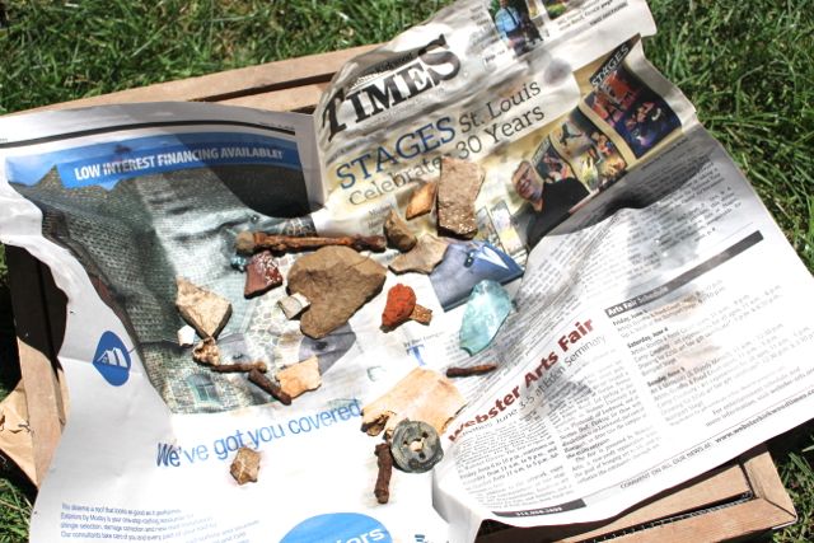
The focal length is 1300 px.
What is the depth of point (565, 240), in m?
0.91
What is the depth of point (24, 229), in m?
0.83
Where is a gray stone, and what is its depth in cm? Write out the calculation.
Position in the image: (333, 286)
Edge pixels: (300, 321), (366, 257)
Size in pixels = √((366 − 300)² + (321 − 257)²) = 92 px
Real size ≈ 6.4 cm
Depth = focal length × real size / size in pixels = 1300 × 6.4 / 92 = 90.4 cm
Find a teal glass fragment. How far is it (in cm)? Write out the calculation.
Position in the image: (483, 316)
Edge pixels: (468, 352), (497, 282)
Size in pixels = √((497 − 468)² + (352 − 282)²) = 76 px
Real size ≈ 5.3 cm
Depth = focal length × real size / size in pixels = 1300 × 5.3 / 76 = 90.7 cm
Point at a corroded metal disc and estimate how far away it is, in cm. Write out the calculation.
Position in the image: (416, 446)
Edge pixels: (398, 424), (431, 468)
Size in pixels = √((431 − 398)² + (468 − 424)²) = 55 px
Real size ≈ 3.7 cm
Depth = focal length × real size / size in pixels = 1300 × 3.7 / 55 = 87.5 cm
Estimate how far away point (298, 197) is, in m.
0.93
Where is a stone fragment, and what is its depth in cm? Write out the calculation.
Position in the image: (413, 403)
Edge pixels: (361, 420), (459, 392)
Size in pixels = √((459 − 361)² + (420 − 392)²) = 102 px
Real size ≈ 6.9 cm
Depth = focal length × real size / size in pixels = 1300 × 6.9 / 102 = 87.9 cm
